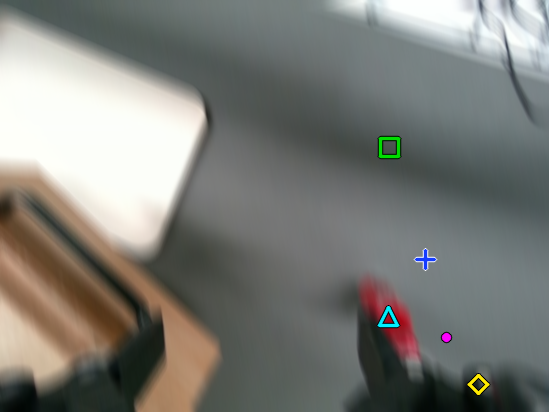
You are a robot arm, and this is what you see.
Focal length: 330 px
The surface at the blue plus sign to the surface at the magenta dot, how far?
13.4 cm

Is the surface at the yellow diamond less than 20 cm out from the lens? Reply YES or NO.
YES.

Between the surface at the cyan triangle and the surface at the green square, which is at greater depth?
Farther: the surface at the green square

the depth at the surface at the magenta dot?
Maybe 53.0 cm.

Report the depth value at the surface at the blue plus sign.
It's roughly 52.3 cm from the lens.

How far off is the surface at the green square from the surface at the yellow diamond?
They're about 46.2 cm apart.

